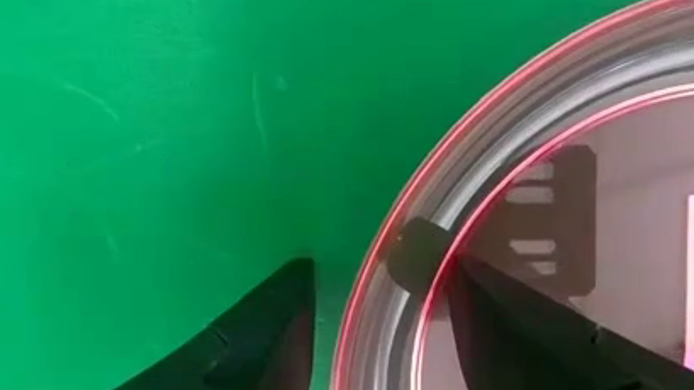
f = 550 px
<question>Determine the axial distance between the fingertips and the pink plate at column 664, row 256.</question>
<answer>0.8 centimeters.</answer>
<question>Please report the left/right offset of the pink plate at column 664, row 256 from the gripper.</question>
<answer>Right 6.1 centimeters.</answer>
